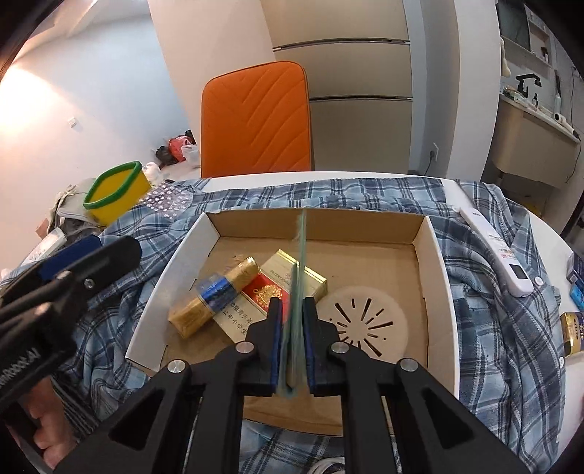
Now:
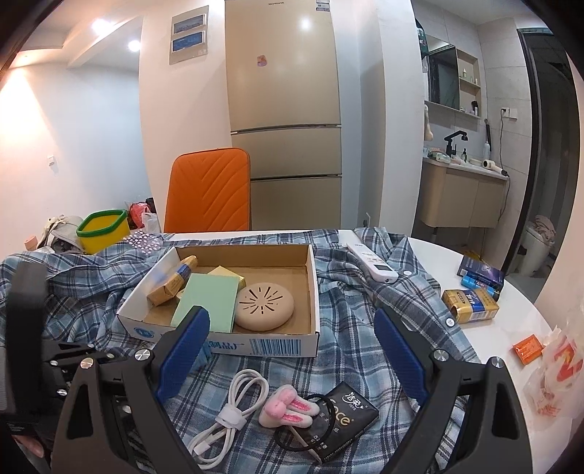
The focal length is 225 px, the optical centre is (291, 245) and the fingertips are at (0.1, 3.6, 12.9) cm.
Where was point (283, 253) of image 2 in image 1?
[382, 224]
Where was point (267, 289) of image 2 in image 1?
[366, 303]
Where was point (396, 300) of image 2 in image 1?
[533, 339]
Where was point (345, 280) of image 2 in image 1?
[471, 282]
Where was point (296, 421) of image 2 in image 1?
out of view
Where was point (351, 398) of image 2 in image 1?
out of view
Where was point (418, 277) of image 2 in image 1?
[548, 290]
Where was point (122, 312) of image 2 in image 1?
[132, 353]
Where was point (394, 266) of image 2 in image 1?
[521, 262]
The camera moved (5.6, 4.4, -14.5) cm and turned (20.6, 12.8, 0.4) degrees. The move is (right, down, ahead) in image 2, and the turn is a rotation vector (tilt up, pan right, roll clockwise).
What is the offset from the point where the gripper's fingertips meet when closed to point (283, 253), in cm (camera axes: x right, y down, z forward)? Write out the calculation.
Match in image 1: (382, 224)
Lens distortion: small
Without the rotation = (382, 224) rotated by (-20.6, -12.8, -0.4) degrees = (329, 305)
Parallax in y = 305 - 253 = 52 px
Pixels from centre = 305 - 245 = 60 px
Depth = (focal length * move down - pixels from centre * move ahead) / parallax = (225 * 4.4 - 60 * (-14.5)) / 52 = (990 - (-870)) / 52 = 1860 / 52 = 35.8 cm
Right of the camera = (x - centre x) * depth / focal length = (283 - 291) * 35.8 / 225 = -1.3 cm
Down from the camera = (y - centre y) * depth / focal length = (253 - 245) * 35.8 / 225 = 1.3 cm
From the fingertips = (right, down, depth) - fingertips = (-1.3, 1.3, 35.8) - (0.1, 3.6, 12.9) = (-1.4, -2.3, 22.9) cm
Would the fingertips close on that exact spot? no
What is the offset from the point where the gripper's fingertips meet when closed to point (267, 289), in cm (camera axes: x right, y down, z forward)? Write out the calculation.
Match in image 1: (366, 303)
Lens distortion: small
Without the rotation = (366, 303) rotated by (-20.6, -12.8, -0.4) degrees = (322, 396)
Parallax in y = 396 - 289 = 107 px
Pixels from centre = 396 - 245 = 151 px
Depth = (focal length * move down - pixels from centre * move ahead) / parallax = (225 * 4.4 - 151 * (-14.5)) / 107 = (990 - (-2189.5)) / 107 = 3179.5 / 107 = 29.7 cm
Right of the camera = (x - centre x) * depth / focal length = (267 - 291) * 29.7 / 225 = -3.2 cm
Down from the camera = (y - centre y) * depth / focal length = (289 - 245) * 29.7 / 225 = 5.8 cm
From the fingertips = (right, down, depth) - fingertips = (-3.2, 5.8, 29.7) - (0.1, 3.6, 12.9) = (-3.3, 2.2, 16.8) cm
Would the fingertips close on that exact spot? no
